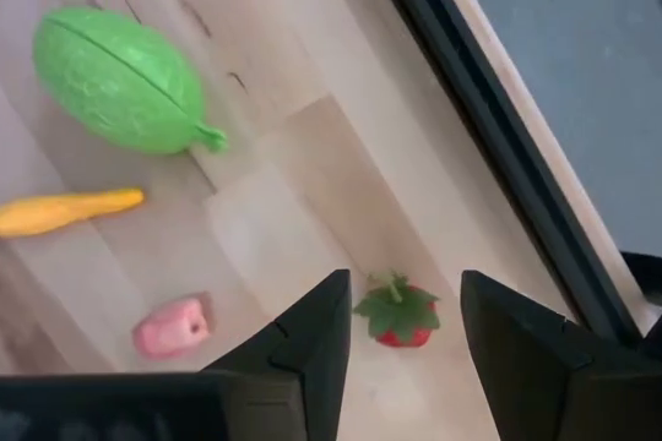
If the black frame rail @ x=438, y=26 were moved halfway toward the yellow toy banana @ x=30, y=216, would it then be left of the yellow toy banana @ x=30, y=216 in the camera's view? no
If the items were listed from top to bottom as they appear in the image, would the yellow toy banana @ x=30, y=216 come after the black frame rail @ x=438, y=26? yes
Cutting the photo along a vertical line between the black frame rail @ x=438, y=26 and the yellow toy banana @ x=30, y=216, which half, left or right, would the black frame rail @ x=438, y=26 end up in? right
